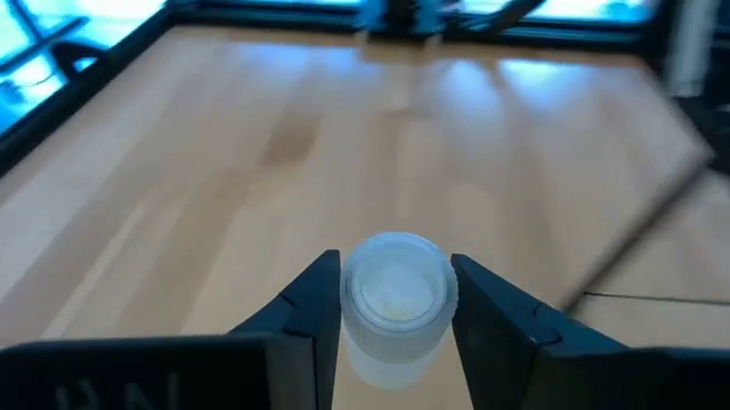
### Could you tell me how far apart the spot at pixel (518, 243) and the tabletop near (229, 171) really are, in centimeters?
27.8 centimeters

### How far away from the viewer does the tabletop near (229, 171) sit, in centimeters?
36.6 centimeters

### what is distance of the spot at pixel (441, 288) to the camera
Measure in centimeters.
9.3 centimeters

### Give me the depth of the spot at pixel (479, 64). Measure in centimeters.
51.4 centimeters

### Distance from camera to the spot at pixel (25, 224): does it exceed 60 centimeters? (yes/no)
no

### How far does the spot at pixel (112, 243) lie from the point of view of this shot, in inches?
12.1 inches

